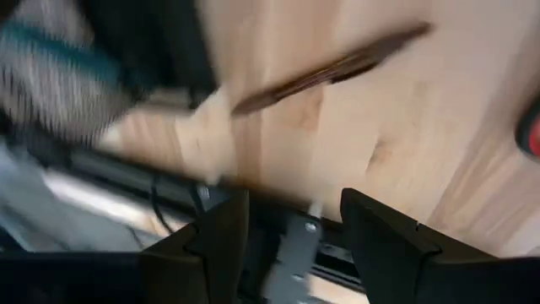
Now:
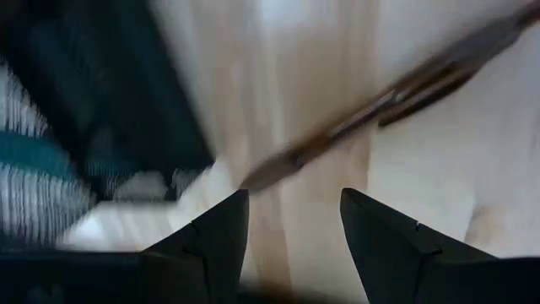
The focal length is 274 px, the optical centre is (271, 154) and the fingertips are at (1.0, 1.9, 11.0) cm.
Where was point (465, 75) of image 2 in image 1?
[376, 61]
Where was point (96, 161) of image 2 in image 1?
[139, 75]
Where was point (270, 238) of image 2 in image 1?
[250, 146]
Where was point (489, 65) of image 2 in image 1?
[389, 58]
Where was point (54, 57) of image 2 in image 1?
out of view
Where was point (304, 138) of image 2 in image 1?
[283, 81]
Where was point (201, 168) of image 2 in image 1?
[209, 92]
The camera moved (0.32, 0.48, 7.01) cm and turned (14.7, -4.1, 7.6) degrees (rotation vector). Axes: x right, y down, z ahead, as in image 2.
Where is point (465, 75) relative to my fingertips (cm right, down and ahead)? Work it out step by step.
In image 1: (376, 61)
Lens distortion: small
With the camera's turn undone = (376, 61) rotated by (-14.7, 4.1, -7.6) degrees = (384, 119)
Shift in x = 384 − 465 = -81 px
Pixels from centre = 384 − 271 = 113 px
Depth = (focal length × move right − pixels from centre × move ahead) / shift = (274 × 0.32 − 113 × 7.01) / (-81) = (87.68 − 792.13) / (-81) = -704.45 / (-81) = 8.7 cm
Right of the camera = (x − centre x) × depth / focal length = (465 − 271) × 8.7 / 274 = 6.2 cm
Down from the camera = (y − centre y) × depth / focal length = (75 − 154) × 8.7 / 274 = -2.5 cm
Offset = (right, down, depth) − fingertips = (6.2, -2.5, 8.7) − (1.0, 1.9, 11.0) = (5.2, -4.4, -2.3) cm
Would the fingertips close on that exact spot? no
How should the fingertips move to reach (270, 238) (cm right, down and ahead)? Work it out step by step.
In image 1: (250, 146)
Lens distortion: small
With the camera's turn undone = (250, 146) rotated by (-14.7, 4.1, -7.6) degrees = (273, 219)
Shift in y = 219 − 238 = -19 px
Pixels from centre = 219 − 154 = 65 px
Depth = (focal length × move down − pixels from centre × move ahead) / shift = (274 × 0.48 − 65 × 7.01) / (-19) = (131.52 − 455.65) / (-19) = -324.13 / (-19) = 17.1 cm
Right of the camera = (x − centre x) × depth / focal length = (270 − 271) × 17.1 / 274 = -0.1 cm
Down from the camera = (y − centre y) × depth / focal length = (238 − 154) × 17.1 / 274 = 5.2 cm
Offset = (right, down, depth) − fingertips = (-0.1, 5.2, 17.1) − (1.0, 1.9, 11.0) = (-1.1, 3.3, 6.1) cm
Would the fingertips close on that exact spot? no
